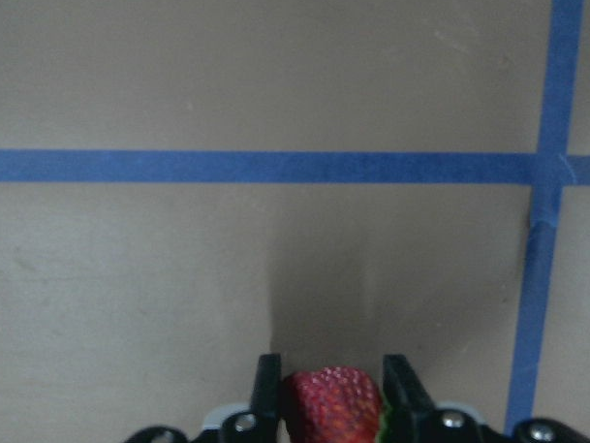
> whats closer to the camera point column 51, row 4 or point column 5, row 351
point column 51, row 4
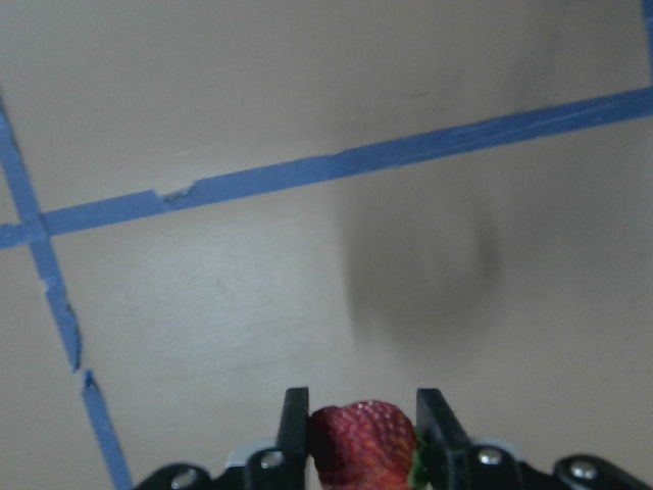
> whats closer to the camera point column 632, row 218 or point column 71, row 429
point column 632, row 218
